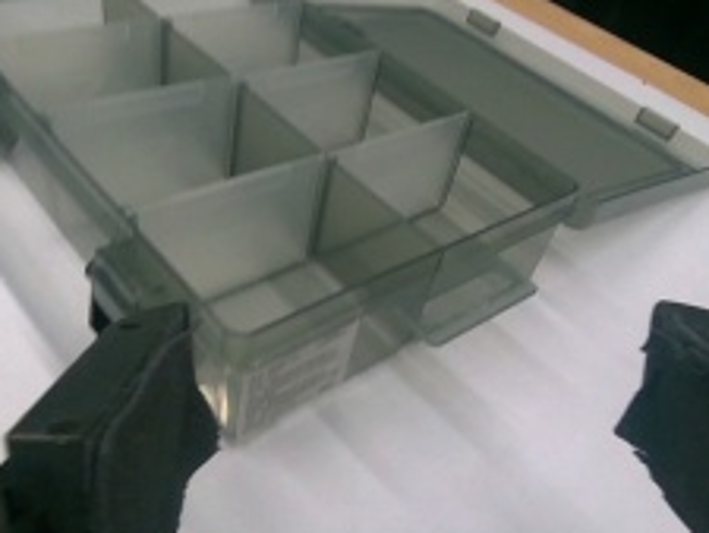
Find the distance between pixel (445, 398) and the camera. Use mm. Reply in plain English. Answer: Pixel (445, 398) sits 197mm from the camera.
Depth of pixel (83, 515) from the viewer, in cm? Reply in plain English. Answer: From the viewpoint of this photo, pixel (83, 515) is 6.2cm away.
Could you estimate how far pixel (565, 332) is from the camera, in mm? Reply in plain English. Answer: In this image, the depth of pixel (565, 332) is roughly 227mm.
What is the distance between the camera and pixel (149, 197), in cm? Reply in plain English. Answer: The z-distance from the camera to pixel (149, 197) is 23.2cm.
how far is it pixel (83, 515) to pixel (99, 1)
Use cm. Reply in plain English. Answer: In the real scene, pixel (83, 515) and pixel (99, 1) are separated by 26.6cm, point to point.
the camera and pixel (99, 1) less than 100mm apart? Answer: nope
